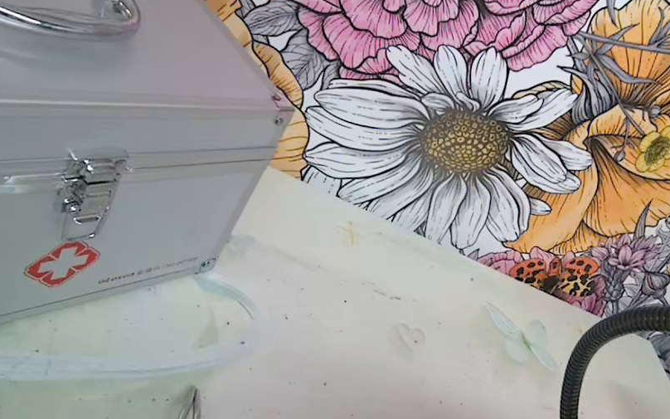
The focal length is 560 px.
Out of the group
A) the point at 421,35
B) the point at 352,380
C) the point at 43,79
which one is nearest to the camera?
the point at 43,79

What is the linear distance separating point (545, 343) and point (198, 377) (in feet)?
1.455

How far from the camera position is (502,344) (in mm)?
626

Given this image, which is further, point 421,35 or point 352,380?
point 421,35

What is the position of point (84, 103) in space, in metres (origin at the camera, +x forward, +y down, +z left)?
(0.316, -0.045, 0.115)

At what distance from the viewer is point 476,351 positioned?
596 millimetres

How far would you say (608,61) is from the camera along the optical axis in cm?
58.7

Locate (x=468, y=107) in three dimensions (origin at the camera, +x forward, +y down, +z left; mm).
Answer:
(624, -106, -151)

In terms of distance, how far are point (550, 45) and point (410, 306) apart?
0.301 m

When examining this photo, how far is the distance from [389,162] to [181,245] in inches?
11.29

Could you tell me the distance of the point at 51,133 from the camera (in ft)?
1.037

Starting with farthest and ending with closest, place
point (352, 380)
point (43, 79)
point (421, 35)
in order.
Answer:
point (421, 35) > point (352, 380) > point (43, 79)

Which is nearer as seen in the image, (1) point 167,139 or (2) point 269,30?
(1) point 167,139

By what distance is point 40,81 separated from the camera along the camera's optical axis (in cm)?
31.1

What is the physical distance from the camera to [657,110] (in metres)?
0.618

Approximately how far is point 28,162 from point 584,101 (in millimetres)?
529

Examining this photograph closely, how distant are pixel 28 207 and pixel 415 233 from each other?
1.448ft

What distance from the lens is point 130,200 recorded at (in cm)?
38.1

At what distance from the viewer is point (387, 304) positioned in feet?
1.901

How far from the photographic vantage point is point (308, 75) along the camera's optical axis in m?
0.608

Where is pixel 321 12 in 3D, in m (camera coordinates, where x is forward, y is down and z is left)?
(0.573, -0.172, 0.005)

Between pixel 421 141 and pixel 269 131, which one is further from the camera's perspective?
pixel 421 141

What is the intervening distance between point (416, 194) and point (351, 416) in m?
0.306
